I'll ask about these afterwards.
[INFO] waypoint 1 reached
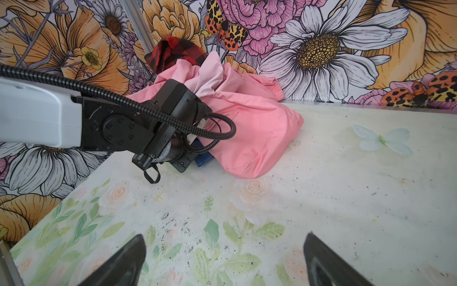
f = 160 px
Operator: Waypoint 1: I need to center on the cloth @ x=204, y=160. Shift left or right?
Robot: left
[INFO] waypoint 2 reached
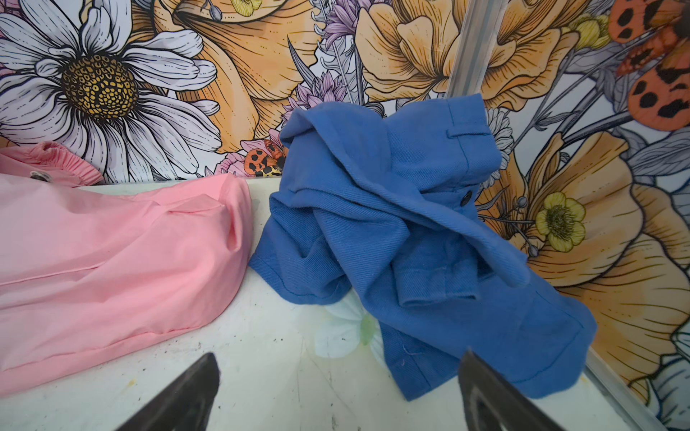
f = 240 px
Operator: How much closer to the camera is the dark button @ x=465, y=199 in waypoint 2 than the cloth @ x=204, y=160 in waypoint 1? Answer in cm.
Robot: 14.1 cm
